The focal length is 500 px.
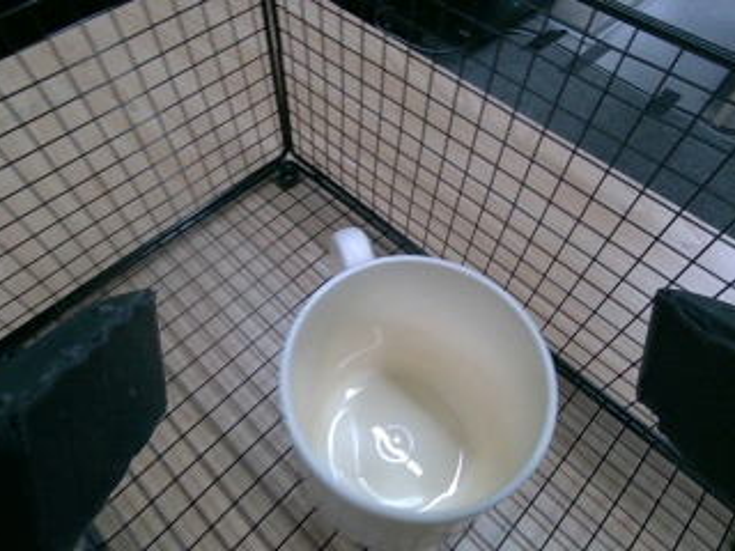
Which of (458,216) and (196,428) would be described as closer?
(196,428)

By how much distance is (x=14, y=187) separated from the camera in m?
0.309

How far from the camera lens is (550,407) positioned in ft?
0.465

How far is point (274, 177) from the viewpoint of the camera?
31.5 cm

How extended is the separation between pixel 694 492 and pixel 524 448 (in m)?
0.127

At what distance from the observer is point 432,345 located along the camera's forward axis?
0.690 ft

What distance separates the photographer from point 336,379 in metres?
0.222

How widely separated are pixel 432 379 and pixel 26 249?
0.242m

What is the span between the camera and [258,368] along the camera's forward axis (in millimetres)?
247

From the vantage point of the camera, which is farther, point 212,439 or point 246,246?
point 246,246

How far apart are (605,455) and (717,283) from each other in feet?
0.419

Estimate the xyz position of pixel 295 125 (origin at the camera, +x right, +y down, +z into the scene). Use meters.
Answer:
(-0.050, -0.104, 0.343)

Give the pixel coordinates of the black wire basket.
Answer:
(217, 138)

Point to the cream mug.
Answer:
[419,398]

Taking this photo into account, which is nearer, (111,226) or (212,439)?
(212,439)

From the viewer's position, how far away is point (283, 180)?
31.3 cm

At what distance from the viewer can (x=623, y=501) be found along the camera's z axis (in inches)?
8.54

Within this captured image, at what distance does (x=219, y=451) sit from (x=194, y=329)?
6.5 cm

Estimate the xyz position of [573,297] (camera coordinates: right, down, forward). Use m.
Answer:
(0.112, 0.012, 0.273)
